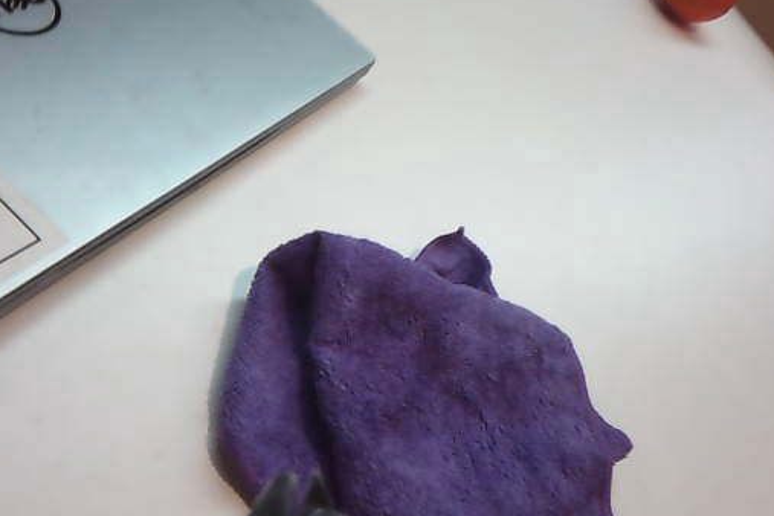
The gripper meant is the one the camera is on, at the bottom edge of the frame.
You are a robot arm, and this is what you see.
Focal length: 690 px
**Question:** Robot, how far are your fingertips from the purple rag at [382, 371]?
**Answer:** 0.190 meters.

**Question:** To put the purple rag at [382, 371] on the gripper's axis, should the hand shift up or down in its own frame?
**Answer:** Down.

